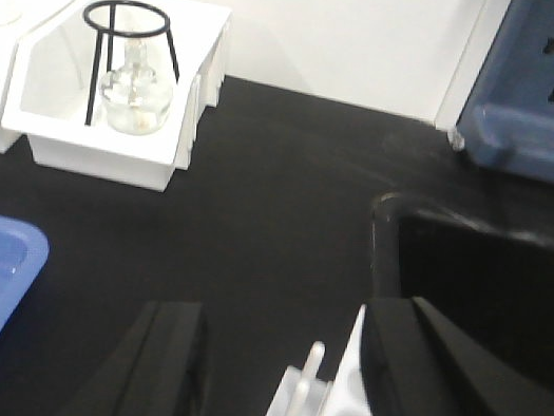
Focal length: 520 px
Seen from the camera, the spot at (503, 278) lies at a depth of 513 millimetres.
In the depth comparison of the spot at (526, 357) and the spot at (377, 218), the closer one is the spot at (526, 357).
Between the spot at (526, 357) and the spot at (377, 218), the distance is 185 millimetres.
